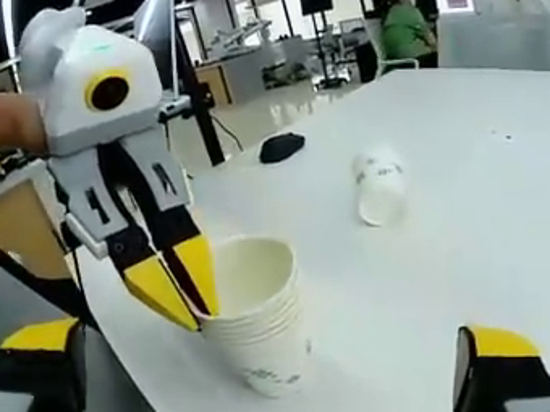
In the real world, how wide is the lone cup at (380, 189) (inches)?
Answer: 2.2 in
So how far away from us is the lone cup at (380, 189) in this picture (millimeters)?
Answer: Depth: 362 mm.
